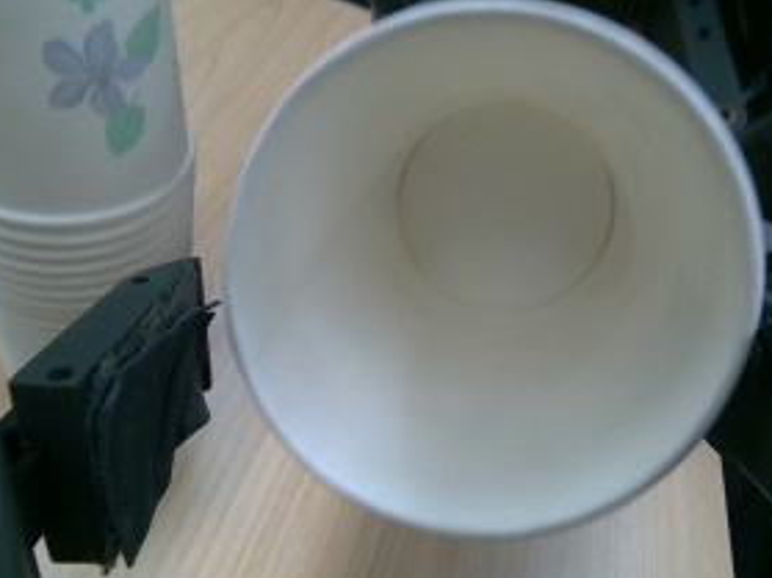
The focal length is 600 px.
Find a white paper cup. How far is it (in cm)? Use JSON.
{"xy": [493, 277], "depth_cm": 14.3}
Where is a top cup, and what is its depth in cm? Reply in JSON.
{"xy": [37, 31], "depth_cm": 12.8}
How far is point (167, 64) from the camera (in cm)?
15.5
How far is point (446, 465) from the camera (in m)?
0.106
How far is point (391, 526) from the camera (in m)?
0.227
